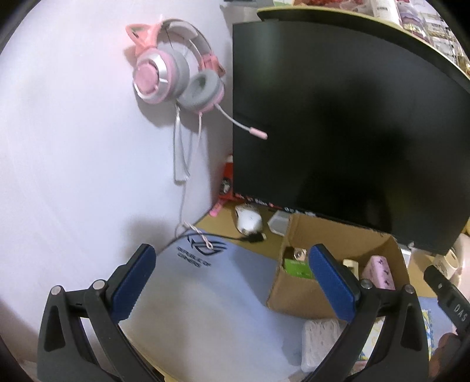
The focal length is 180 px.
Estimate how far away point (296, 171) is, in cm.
30.8
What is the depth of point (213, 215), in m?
0.486
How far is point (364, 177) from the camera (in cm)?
24.8
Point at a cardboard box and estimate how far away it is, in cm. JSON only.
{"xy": [294, 296], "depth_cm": 21.1}
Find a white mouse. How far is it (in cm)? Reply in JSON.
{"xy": [248, 218], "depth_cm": 43.2}
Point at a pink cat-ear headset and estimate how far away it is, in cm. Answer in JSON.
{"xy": [160, 75], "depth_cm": 19.7}
